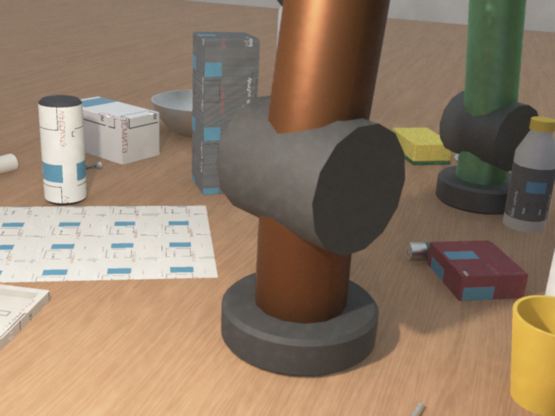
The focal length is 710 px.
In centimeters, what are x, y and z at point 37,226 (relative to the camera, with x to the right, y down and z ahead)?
(-28.6, 2.2, 84.1)

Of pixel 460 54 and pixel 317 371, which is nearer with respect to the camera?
pixel 317 371

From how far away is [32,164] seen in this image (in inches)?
41.57

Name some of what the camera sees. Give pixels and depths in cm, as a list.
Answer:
- box (476,270): 72.3 cm
- can (62,149): 87.8 cm
- bottle (532,179): 88.1 cm

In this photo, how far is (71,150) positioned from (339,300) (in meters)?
0.446

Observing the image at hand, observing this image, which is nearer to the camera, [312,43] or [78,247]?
[312,43]

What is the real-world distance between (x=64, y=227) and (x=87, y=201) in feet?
0.293

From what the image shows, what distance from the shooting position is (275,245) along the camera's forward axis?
577 millimetres

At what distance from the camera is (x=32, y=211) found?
0.882m

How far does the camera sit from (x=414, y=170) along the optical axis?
3.697 feet

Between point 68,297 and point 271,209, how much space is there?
0.821ft

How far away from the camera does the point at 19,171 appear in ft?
3.357

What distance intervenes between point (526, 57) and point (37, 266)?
2.060 metres

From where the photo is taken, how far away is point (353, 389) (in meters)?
0.568

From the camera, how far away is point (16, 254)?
767mm

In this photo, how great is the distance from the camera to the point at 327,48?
0.519 meters

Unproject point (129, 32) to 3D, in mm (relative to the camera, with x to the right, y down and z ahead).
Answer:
(-518, -615, 2471)

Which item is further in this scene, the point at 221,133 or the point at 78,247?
the point at 221,133
